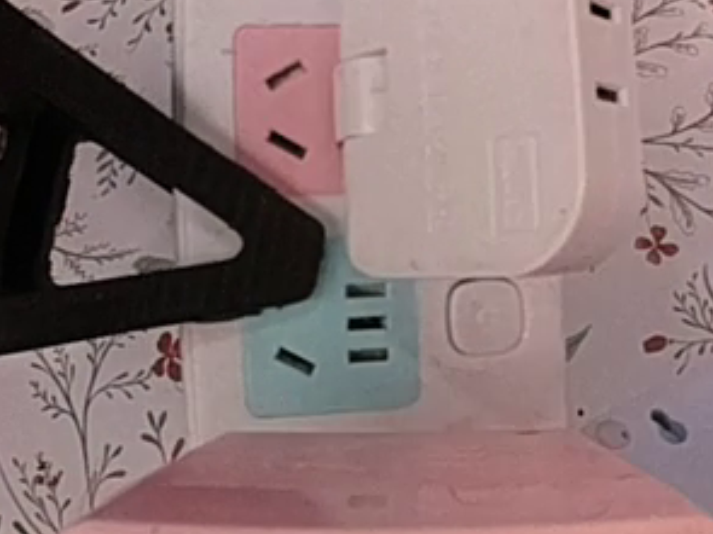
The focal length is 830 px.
depth to the point at (542, 42) (cm): 11.1
the point at (122, 358) to the point at (518, 170) depth separation (cm): 19.3
lens-to-point at (102, 286) distance (cm): 13.9
